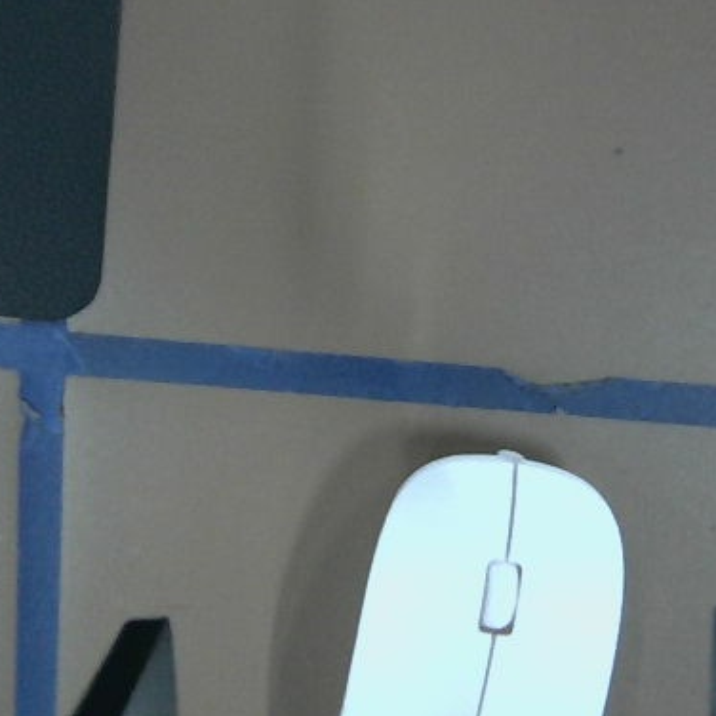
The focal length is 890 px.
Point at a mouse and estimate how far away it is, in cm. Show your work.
Pixel: (488, 633)
Endpoints: (363, 598), (615, 651)
Size in pixels = √((615 − 363)² + (651 − 598)²) = 258 px
Real size ≈ 5.7 cm
Distance from the camera = focal length × real size ÷ size in pixels = 890 × 5.7 ÷ 258 = 19.7 cm
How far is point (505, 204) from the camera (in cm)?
18.9
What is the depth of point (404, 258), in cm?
19.1
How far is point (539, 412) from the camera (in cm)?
20.0
